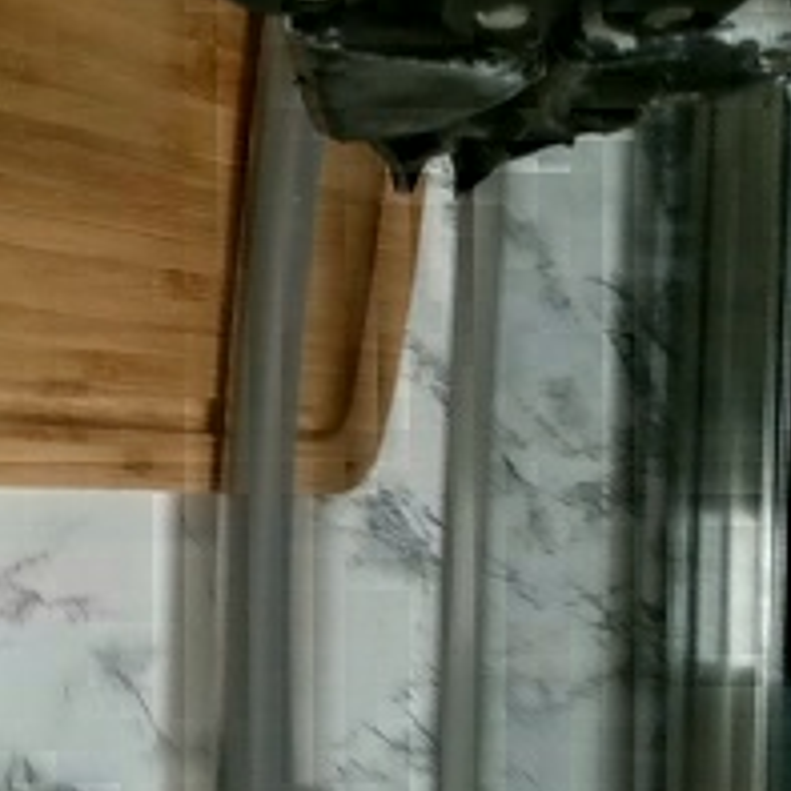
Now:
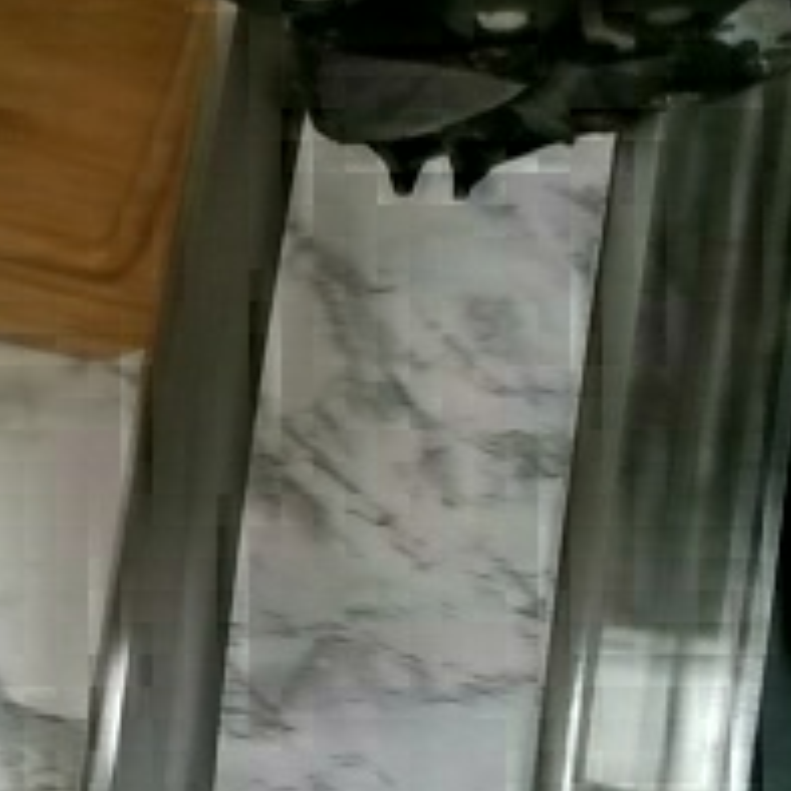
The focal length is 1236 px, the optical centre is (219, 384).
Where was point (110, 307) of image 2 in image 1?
[335, 458]
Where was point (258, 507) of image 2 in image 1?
[418, 584]
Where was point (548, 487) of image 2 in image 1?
[605, 524]
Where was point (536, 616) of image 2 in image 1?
[605, 626]
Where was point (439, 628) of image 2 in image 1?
[550, 652]
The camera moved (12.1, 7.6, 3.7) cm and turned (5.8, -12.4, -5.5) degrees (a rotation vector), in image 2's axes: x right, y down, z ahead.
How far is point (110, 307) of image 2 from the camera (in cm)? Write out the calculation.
Same point in image 1: (335, 458)
Lens distortion: small
With the camera's turn undone = (335, 458) rotated by (-5.8, 12.4, 5.5) degrees = (603, 616)
Parallax in x = 603 - 110 = 493 px
Pixels from centre = 603 - 219 = 384 px
Depth = (focal length · move right - pixels from centre · move ahead) / parallax = (1236 · 12.1 - 384 · 3.7) / 493 = (14955.6 - 1420.8) / 493 = 13534.8 / 493 = 27.5 cm
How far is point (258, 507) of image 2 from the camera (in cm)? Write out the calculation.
Same point in image 1: (418, 584)
Lens distortion: small
With the camera's turn undone = (418, 584) rotated by (-5.8, 12.4, 5.5) degrees = (686, 765)
Parallax in x = 686 - 258 = 428 px
Pixels from centre = 686 - 219 = 467 px
Depth = (focal length · move right - pixels from centre · move ahead) / parallax = (1236 · 12.1 - 467 · 3.7) / 428 = (14955.6 - 1727.9) / 428 = 13227.7 / 428 = 30.9 cm
